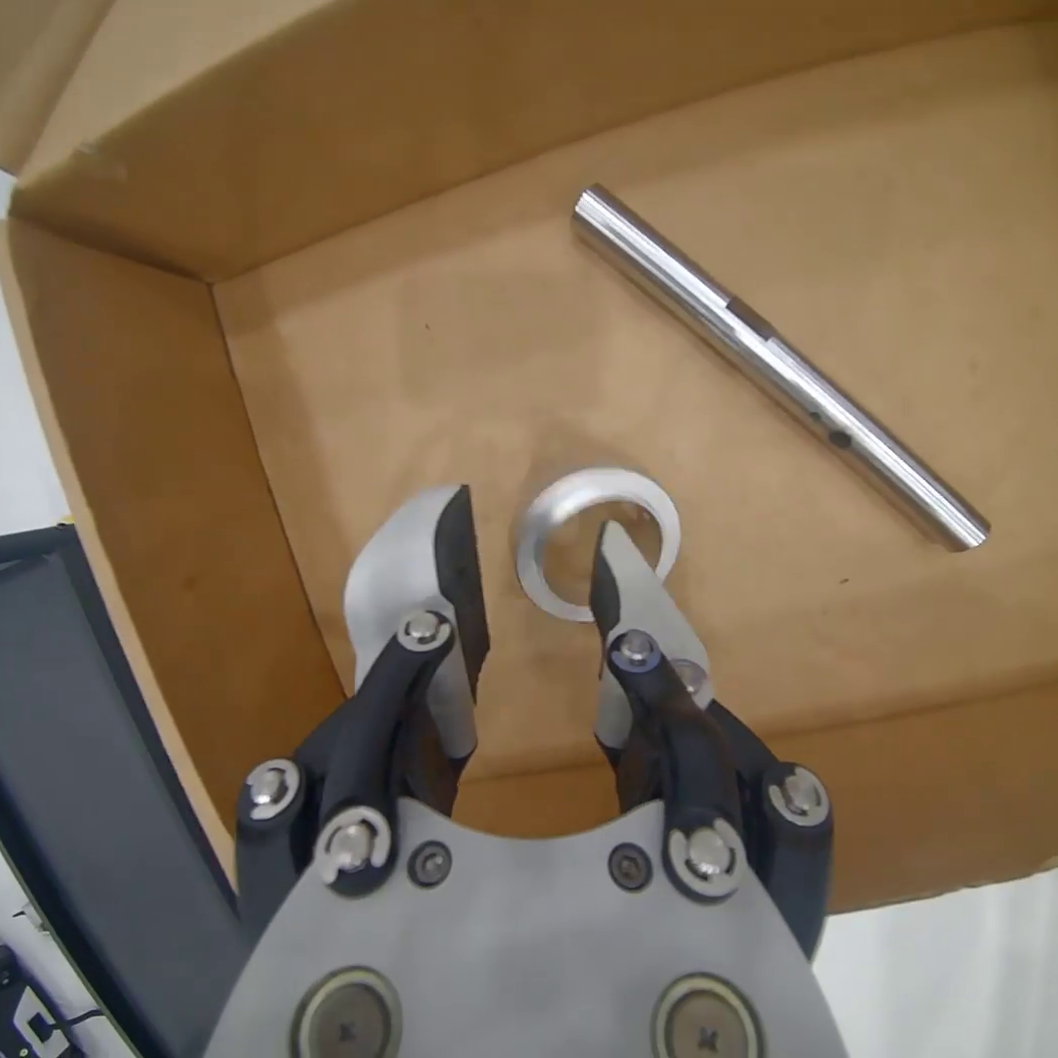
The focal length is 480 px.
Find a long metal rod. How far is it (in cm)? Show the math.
Pixel: (780, 366)
Opposite edges: (579, 198), (981, 543)
Size in pixels = sqrt((981 - 579)**2 + (543 - 198)**2) = 530 px
Actual size ~ 15.6 cm
Distance = focal length * actual size / size in pixels = 480 * 15.6 / 530 = 14.1 cm
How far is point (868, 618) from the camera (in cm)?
15.4
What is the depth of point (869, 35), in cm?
11.0
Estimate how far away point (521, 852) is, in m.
0.061
